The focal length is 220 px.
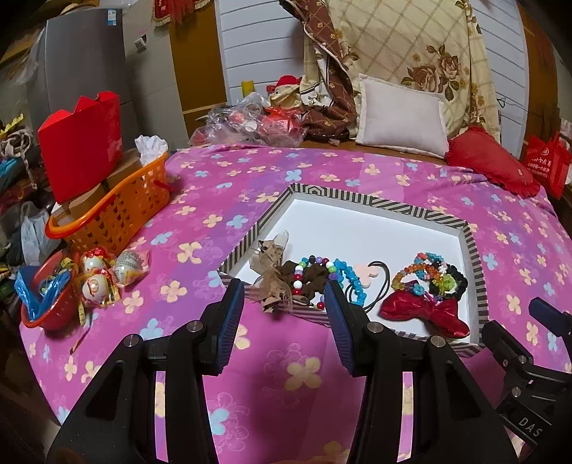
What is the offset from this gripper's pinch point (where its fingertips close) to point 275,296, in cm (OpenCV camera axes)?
(-0.7, 2.4, 6.8)

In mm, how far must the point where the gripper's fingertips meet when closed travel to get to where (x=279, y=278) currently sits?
102

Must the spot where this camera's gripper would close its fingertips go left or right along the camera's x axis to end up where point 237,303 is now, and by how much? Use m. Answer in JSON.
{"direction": "left", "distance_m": 0.022}

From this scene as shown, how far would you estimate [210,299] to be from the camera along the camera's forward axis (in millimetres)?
265

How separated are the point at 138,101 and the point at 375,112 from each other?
1563mm

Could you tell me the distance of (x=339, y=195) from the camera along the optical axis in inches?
14.65

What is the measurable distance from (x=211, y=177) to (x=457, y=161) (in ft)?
2.718

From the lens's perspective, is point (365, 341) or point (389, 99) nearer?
point (365, 341)

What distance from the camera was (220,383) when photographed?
181 mm

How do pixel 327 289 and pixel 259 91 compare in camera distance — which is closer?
pixel 327 289

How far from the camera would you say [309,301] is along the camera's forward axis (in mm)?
237

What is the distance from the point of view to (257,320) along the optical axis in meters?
0.240

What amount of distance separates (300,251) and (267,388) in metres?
0.191

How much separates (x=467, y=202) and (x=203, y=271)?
0.573m

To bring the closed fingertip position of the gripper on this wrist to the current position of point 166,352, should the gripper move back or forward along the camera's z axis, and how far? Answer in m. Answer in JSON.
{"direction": "back", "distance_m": 0.064}

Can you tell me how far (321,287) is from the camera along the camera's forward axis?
9.90 inches

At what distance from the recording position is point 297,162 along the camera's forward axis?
1.886ft

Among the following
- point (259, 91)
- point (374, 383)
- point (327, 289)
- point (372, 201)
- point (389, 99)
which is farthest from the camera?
point (259, 91)

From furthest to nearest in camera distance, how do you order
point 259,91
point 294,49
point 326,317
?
point 259,91, point 294,49, point 326,317

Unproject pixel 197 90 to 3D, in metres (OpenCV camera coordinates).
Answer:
(-0.497, -0.837, 1.021)

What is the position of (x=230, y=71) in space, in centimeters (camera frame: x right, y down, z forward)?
(-28.4, -88.3, 94.0)

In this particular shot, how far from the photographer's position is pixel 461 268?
0.819 ft

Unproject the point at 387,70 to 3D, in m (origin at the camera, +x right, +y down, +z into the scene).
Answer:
(0.470, -0.734, 0.703)

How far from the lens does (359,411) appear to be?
0.147 metres

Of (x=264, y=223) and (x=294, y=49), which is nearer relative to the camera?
(x=264, y=223)

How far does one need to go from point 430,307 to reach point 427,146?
751 mm

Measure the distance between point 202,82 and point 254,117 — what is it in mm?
551
